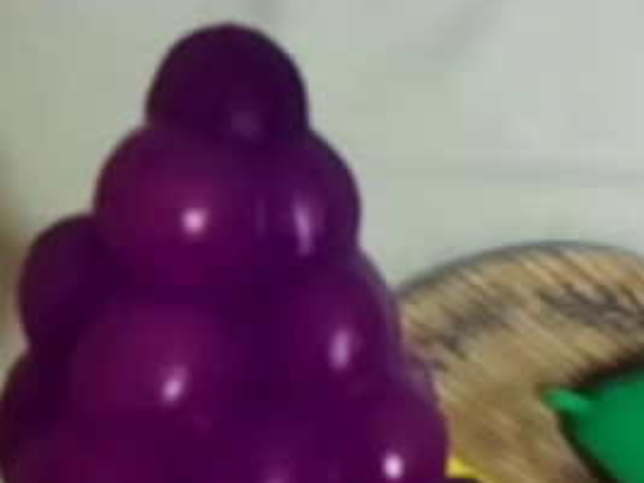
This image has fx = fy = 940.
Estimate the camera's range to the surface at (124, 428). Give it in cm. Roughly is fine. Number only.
10
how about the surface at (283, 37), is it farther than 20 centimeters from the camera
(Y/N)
Y.
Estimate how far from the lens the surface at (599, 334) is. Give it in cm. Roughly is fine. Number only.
39
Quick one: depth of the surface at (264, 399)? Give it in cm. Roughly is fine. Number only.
10
